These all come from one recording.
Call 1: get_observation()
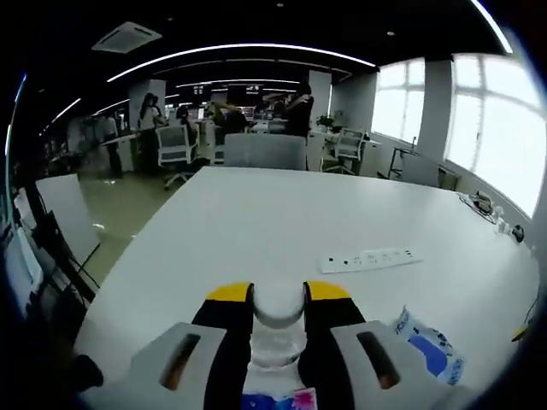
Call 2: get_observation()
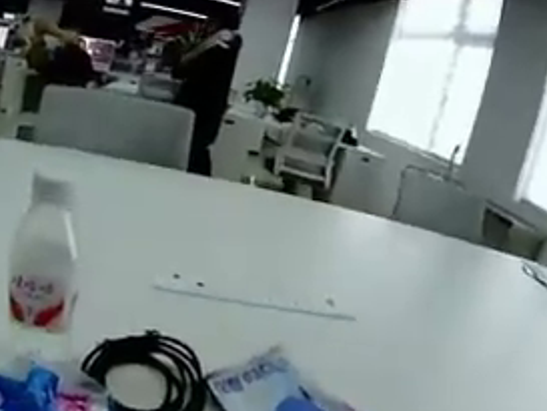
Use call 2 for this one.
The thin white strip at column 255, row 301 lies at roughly 0.55 m from the camera.
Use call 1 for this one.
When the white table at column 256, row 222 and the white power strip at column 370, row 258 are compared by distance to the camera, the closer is the white power strip.
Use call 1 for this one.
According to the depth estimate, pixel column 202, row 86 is 2.59 m from the camera.
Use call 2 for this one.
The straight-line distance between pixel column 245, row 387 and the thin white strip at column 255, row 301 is 0.19 m.
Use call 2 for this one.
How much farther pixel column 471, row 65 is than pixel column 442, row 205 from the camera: 1.69 m.
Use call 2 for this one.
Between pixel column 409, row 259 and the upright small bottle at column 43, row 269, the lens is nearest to the upright small bottle at column 43, row 269.
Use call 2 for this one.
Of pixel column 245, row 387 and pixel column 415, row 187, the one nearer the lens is pixel column 245, row 387.
